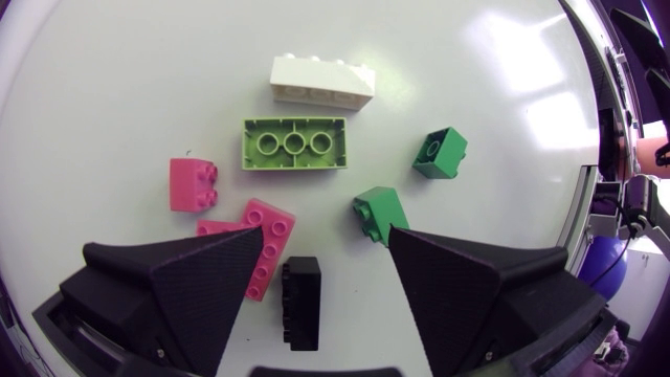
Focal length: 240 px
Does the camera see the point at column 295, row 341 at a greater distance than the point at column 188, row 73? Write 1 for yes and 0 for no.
0
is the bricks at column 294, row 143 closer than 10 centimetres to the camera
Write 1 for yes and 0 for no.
0
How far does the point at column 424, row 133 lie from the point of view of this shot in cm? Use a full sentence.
In camera coordinates, the point at column 424, row 133 has a depth of 17.3 centimetres.
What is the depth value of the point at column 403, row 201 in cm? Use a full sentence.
Relative to the camera, the point at column 403, row 201 sits at a depth of 17.0 centimetres.
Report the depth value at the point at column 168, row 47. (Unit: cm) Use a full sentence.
The camera depth at the point at column 168, row 47 is 14.8 centimetres.
